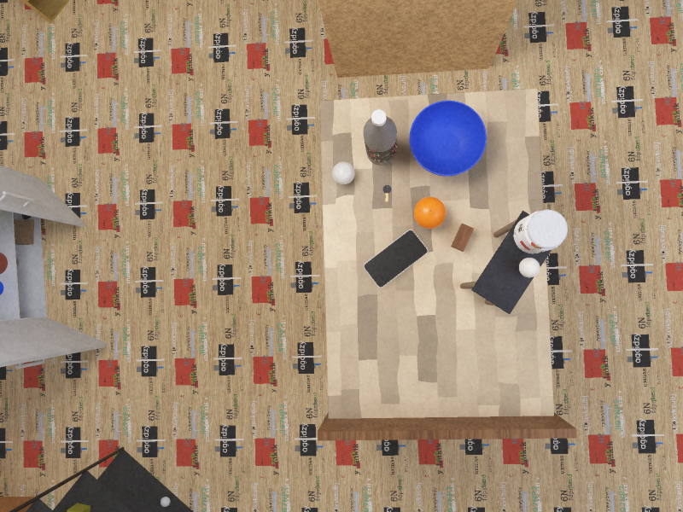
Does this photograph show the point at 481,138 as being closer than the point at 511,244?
No

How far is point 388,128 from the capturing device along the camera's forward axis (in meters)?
1.32

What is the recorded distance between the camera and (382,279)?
1.51m

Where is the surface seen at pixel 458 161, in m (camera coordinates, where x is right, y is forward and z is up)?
(0.293, 1.515, 0.237)

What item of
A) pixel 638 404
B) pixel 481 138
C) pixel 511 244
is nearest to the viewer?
pixel 511 244

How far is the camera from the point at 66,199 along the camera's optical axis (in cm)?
238.3

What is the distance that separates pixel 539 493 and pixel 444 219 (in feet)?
4.04

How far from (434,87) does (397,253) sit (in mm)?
1019

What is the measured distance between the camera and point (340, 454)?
223.4 centimetres

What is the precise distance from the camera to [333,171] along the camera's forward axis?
1.51 meters

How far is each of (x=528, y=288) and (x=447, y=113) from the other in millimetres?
478

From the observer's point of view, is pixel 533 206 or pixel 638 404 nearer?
pixel 533 206

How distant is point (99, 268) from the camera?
7.725 ft

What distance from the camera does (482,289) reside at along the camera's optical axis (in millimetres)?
1211

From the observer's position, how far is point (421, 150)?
1.52 m

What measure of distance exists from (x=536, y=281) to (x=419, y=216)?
13.15 inches

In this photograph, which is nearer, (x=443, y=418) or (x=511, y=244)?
(x=511, y=244)

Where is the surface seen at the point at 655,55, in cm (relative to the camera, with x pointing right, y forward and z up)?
(115.8, 222.7, 74.2)

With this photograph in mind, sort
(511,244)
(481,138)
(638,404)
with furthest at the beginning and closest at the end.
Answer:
(638,404) > (481,138) > (511,244)

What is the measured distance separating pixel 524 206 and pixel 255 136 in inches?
47.00

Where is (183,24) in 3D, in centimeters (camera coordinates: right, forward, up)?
(-62.6, 238.7, 91.7)

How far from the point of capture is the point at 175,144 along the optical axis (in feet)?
7.74

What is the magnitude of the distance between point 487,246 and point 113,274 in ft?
4.96
